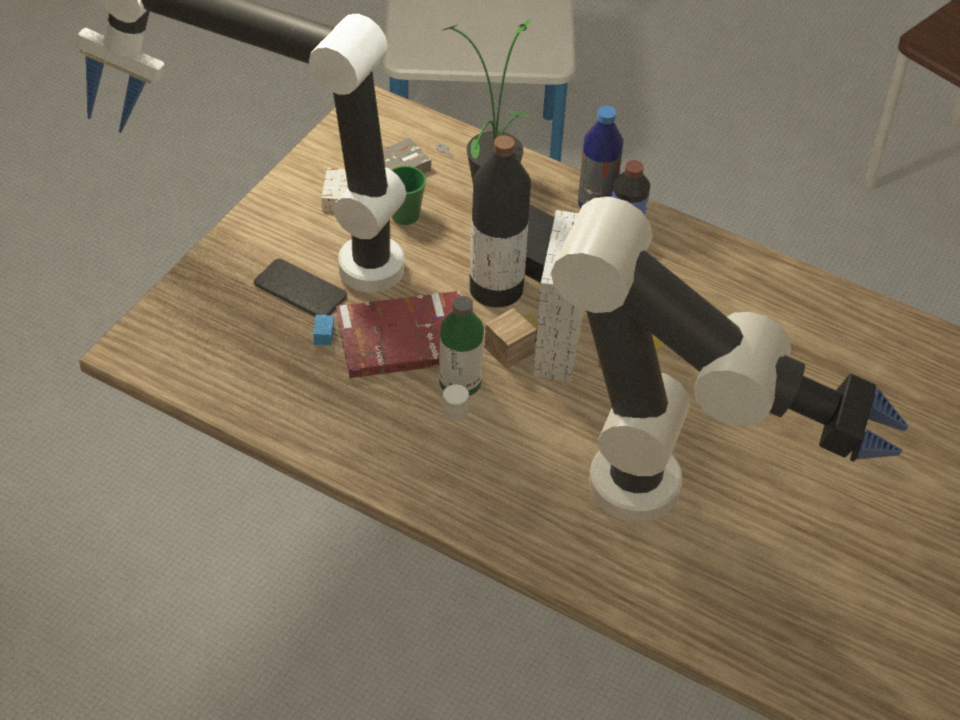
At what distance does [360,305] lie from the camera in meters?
2.724

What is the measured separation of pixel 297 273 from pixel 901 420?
101.9 cm

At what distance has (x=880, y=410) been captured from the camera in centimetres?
225.6

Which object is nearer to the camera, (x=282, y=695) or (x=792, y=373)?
(x=792, y=373)

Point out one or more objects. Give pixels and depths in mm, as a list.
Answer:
- bottle [499, 227]: 2625 mm
- phone [300, 288]: 2761 mm

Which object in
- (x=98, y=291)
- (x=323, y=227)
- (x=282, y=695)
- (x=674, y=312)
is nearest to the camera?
(x=674, y=312)

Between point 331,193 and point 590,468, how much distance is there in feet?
2.304

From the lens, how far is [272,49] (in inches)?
100.28

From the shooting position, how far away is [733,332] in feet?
7.272

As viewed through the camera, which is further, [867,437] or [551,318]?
[551,318]

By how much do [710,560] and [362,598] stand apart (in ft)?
3.991

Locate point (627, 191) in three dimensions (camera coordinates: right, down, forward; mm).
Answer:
(240, -274, 2806)

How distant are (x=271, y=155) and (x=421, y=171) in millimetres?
1609

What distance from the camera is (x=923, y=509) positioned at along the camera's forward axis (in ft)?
8.253

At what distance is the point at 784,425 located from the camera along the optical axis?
8.574 ft

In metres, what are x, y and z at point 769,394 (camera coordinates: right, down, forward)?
(0.368, 0.044, 2.193)

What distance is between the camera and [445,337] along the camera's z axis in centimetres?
254.6

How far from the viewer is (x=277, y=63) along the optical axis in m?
4.627
